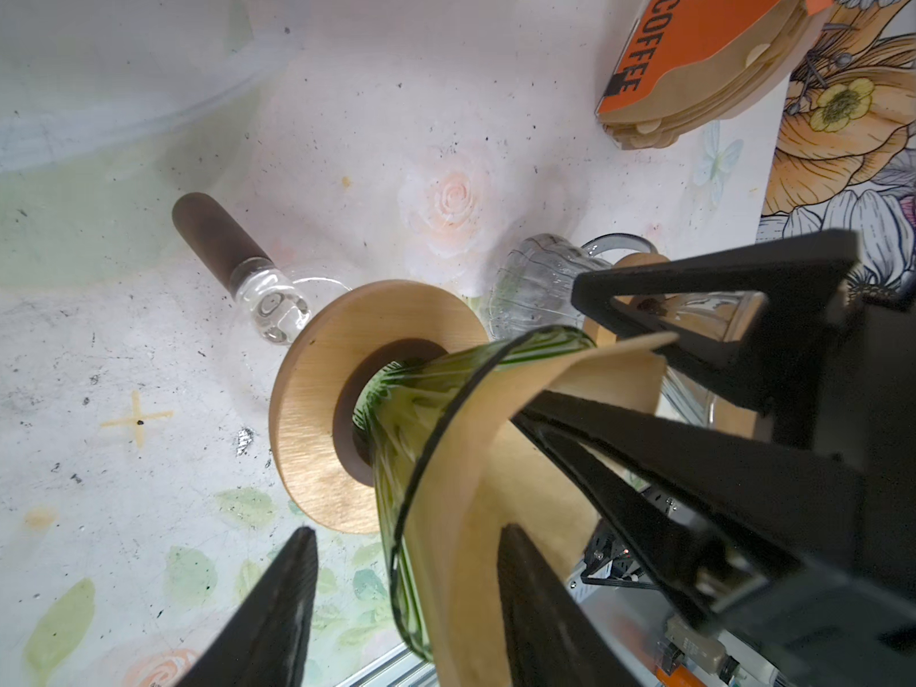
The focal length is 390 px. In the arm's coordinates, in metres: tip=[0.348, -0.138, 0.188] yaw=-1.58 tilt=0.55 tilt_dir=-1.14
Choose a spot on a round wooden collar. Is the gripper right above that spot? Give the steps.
Round wooden collar: at (395, 320)
Where the gripper would land: (390, 531)
Offset right in the image ≈ 0.028 m
Offset up in the image ≈ 0.040 m
Image right, in the arm's axes = (cos(yaw), sin(yaw)) = (cos(-1.58), sin(-1.58)) = (-0.009, -1.000)
Image up, in the arm's axes = (-sin(yaw), cos(yaw)) = (1.000, -0.009)
Move = offset right × image right + offset up × image up = 0.028 × (-0.009, -1.000) + 0.040 × (1.000, -0.009) = (0.040, -0.028) m
New position = tip + move = (0.348, -0.138) + (0.040, -0.028) = (0.388, -0.166) m
Distance to move = √(0.040² + (-0.028)²) = 0.049 m
Lined up (within 0.02 m)? 0.049 ≥ 0.02, so no
